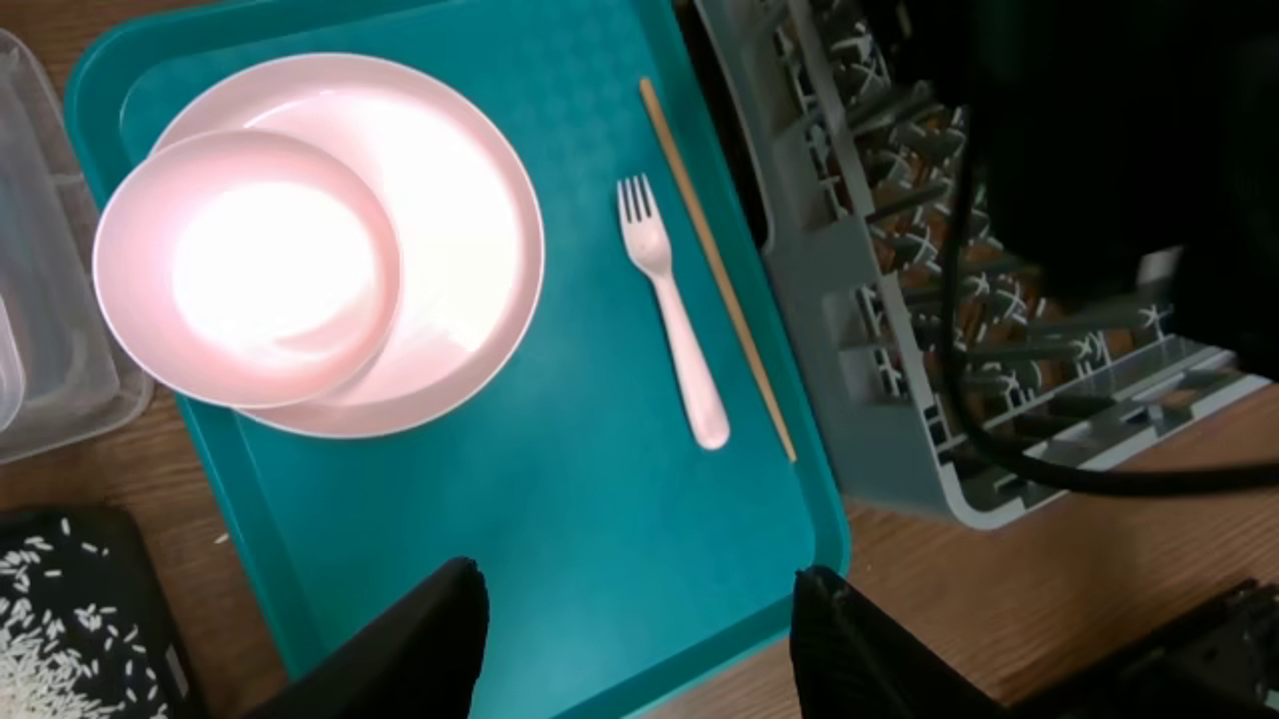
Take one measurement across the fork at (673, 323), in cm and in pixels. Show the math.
True span ~ 16.0 cm
Opposite edges: (625, 178), (715, 448)
Span in pixels = sqrt((715 - 625)**2 + (448 - 178)**2) = 285 px
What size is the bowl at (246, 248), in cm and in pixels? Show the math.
True span ~ 12.0 cm
Opposite edges: (247, 130), (247, 406)
Span in pixels = 406 - 130 = 276 px
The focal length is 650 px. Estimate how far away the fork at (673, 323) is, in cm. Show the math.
Depth = focal length * true span / span in pixels = 650 * 16.0 / 285 = 36.5 cm
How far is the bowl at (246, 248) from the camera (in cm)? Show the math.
Depth = focal length * true span / span in pixels = 650 * 12.0 / 276 = 28.3 cm
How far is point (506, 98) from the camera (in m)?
0.35
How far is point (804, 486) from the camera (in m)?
0.39
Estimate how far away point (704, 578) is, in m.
0.38
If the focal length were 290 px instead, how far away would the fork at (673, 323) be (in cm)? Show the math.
Depth = focal length * true span / span in pixels = 290 * 16.0 / 285 = 16.3 cm
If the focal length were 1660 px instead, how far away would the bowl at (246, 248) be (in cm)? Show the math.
Depth = focal length * true span / span in pixels = 1660 * 12.0 / 276 = 72.2 cm
